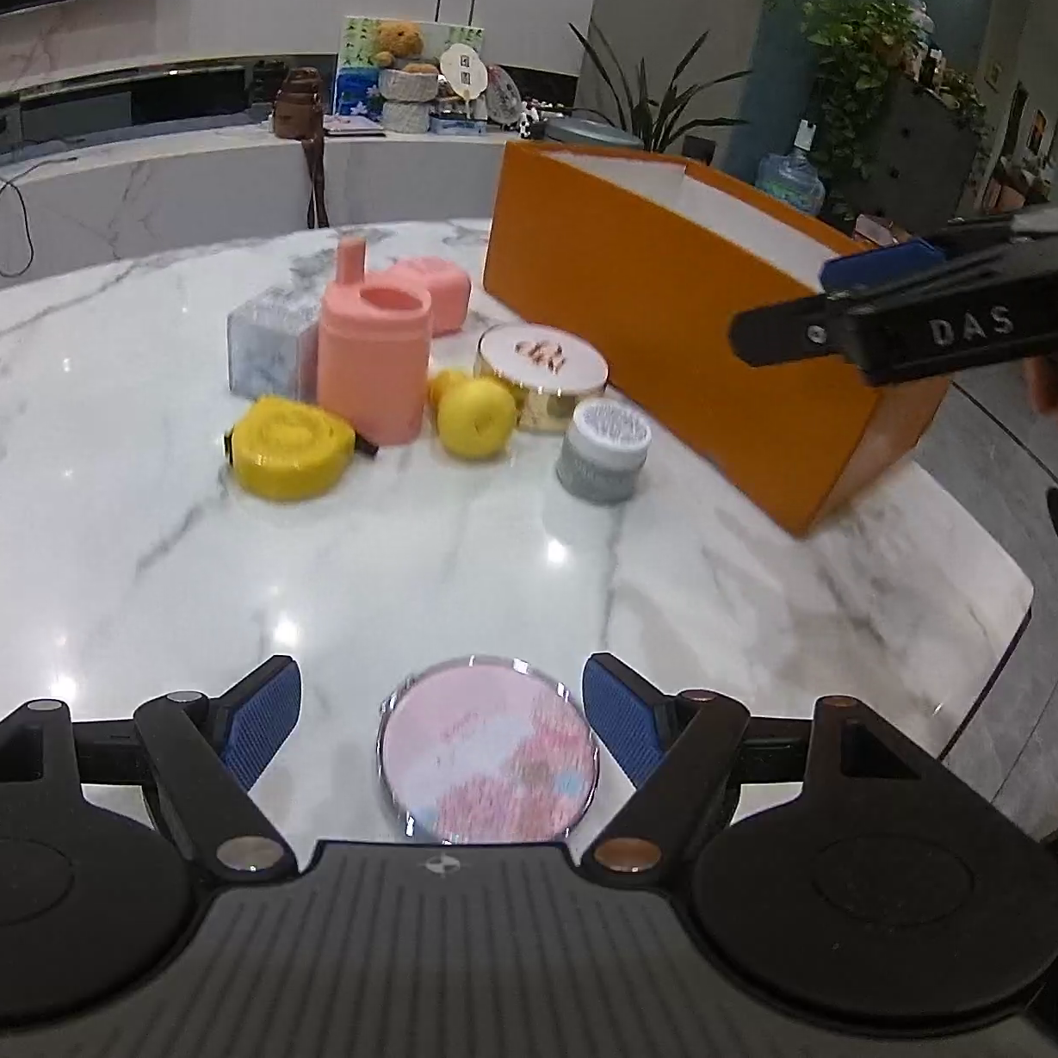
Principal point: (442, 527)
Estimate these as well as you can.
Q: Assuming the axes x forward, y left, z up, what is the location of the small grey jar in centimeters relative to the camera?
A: 26.6, -6.8, 2.8
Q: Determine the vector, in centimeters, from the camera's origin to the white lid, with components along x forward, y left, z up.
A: 31.2, -5.0, 7.1
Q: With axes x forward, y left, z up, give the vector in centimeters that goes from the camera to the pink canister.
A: 26.9, 2.9, 6.5
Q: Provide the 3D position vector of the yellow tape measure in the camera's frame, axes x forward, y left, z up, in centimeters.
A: 25.8, 6.3, 2.7
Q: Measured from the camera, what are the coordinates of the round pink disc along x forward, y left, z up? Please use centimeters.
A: 19.2, -1.4, -7.4
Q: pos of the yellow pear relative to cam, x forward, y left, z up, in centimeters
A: 28.1, -1.5, 4.2
